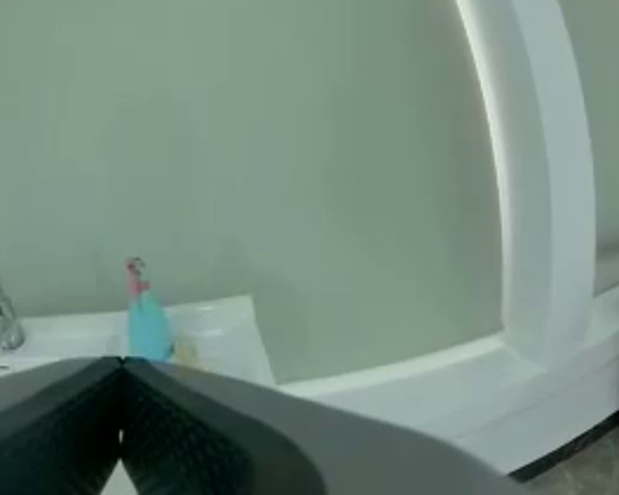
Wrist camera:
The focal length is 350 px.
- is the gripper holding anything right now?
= No, it doesn't appear to be holding anything.
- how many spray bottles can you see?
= There is one spray bottle.
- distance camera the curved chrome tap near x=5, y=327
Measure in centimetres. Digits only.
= 50.6
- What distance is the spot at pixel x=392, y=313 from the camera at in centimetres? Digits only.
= 105.6
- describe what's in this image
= A dark gripper is in the foreground, with a white sink, part of a metal tap and a blue bottle with a pink top behind it, against a pale green wall with white trim.
